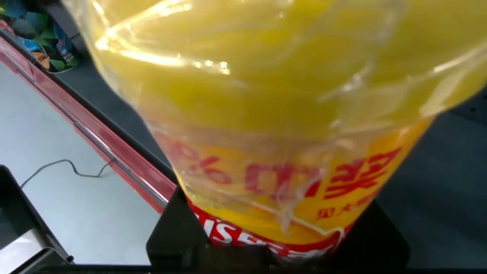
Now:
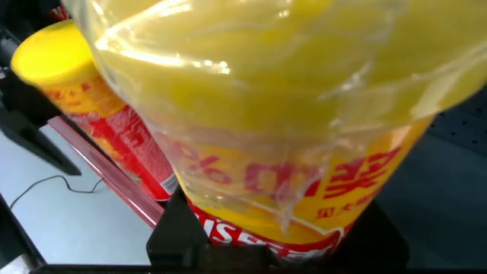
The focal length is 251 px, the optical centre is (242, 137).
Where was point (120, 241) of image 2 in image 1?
[126, 224]
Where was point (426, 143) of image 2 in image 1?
[442, 121]
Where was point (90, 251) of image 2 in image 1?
[96, 233]
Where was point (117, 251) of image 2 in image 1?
[123, 234]
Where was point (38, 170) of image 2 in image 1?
[47, 154]
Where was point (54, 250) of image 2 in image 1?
[62, 231]
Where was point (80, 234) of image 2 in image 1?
[87, 216]
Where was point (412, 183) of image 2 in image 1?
[427, 160]
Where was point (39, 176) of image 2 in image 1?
[47, 159]
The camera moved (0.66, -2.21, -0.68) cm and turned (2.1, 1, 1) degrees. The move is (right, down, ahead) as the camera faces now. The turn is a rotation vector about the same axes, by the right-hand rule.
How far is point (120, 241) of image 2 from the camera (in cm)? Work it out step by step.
Same point in image 1: (126, 224)
Lens distortion: small
With the camera's turn undone = (126, 224) rotated by (-2.1, -1, -1) degrees = (121, 237)
Shift in y = 237 - 241 = -4 px, too small to triangulate
Depth by eye ≈ 118.6 cm
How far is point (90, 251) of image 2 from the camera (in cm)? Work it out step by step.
Same point in image 1: (96, 233)
Lens distortion: small
With the camera's turn undone = (96, 233) rotated by (-2.1, -1, -1) degrees = (90, 247)
Shift in y = 247 - 251 = -4 px, too small to triangulate
Depth by eye ≈ 118.7 cm
